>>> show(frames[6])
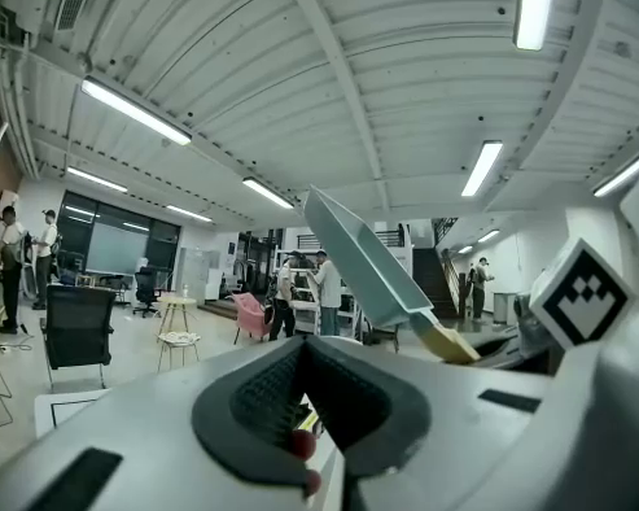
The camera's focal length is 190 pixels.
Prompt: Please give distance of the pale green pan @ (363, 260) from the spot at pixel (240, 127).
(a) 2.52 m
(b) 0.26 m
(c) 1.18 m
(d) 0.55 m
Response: a

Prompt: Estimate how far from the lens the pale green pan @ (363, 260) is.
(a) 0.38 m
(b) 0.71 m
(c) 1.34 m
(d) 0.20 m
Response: d

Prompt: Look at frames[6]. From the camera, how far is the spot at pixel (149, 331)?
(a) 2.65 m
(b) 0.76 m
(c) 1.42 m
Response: a

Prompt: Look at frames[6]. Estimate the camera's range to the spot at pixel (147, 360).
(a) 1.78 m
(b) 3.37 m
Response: a

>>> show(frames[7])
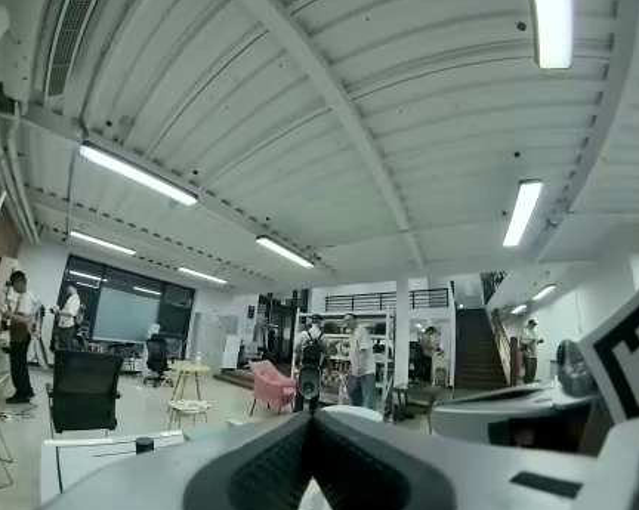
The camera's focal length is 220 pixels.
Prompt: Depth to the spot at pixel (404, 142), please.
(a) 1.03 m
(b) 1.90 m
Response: b

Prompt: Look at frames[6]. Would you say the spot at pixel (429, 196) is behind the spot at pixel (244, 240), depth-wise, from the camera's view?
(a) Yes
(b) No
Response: b

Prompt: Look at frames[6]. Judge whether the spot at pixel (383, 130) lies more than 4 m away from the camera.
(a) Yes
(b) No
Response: b

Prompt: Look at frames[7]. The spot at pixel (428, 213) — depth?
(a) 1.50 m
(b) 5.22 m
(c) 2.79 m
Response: c

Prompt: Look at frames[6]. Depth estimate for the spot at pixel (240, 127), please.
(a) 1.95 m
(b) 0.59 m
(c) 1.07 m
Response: a

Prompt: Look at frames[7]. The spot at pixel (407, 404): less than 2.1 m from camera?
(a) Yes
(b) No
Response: b

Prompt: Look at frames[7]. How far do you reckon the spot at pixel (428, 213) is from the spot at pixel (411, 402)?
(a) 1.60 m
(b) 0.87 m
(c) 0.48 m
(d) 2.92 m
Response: d

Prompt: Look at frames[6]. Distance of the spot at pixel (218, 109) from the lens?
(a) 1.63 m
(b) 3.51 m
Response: a

